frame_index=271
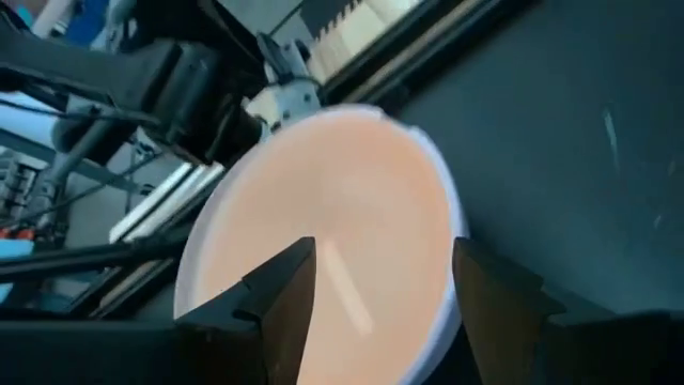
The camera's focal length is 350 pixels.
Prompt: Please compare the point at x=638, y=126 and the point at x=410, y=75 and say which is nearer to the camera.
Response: point at x=638, y=126

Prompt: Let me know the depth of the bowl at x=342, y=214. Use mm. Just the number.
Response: 231

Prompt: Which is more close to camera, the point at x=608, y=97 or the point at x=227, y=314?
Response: point at x=227, y=314

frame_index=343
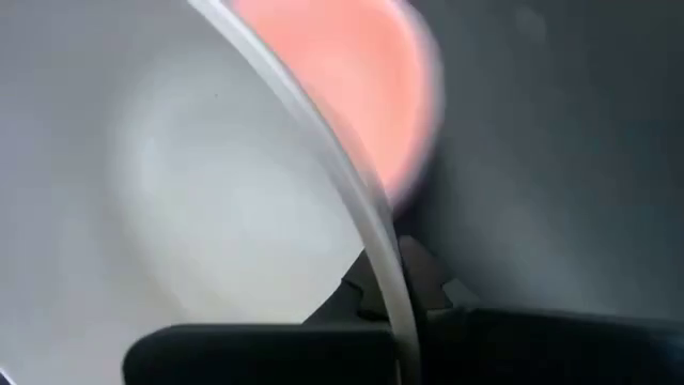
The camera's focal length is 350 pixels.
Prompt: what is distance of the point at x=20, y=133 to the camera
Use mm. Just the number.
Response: 127

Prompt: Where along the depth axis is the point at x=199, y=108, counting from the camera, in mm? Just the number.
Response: 126

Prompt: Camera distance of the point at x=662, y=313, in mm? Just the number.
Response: 182

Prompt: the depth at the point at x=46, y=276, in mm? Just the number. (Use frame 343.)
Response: 135

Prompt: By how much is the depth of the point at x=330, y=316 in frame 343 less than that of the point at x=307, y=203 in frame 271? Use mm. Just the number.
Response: 177

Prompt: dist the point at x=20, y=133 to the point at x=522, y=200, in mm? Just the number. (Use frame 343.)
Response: 251

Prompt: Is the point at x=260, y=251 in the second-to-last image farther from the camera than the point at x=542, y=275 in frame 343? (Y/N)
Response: Y

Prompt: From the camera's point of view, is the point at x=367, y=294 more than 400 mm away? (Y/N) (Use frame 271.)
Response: N

